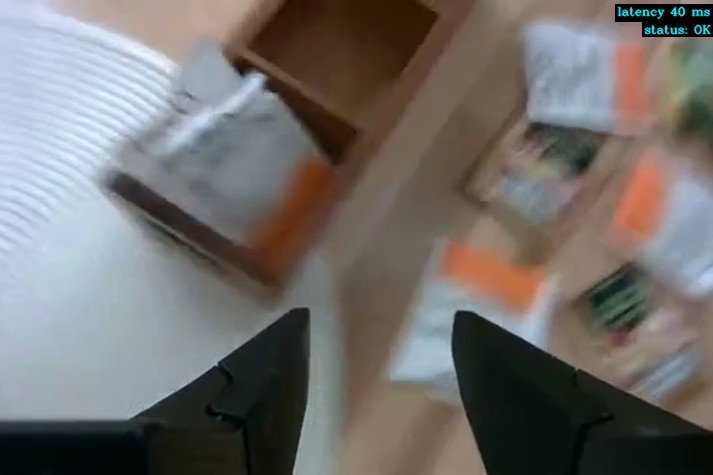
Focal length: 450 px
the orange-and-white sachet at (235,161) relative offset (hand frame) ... Left: 5.4 cm; up: 3.0 cm; forward: 8.0 cm.
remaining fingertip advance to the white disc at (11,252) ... 9.6 cm.
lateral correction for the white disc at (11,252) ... Left: 16.4 cm.
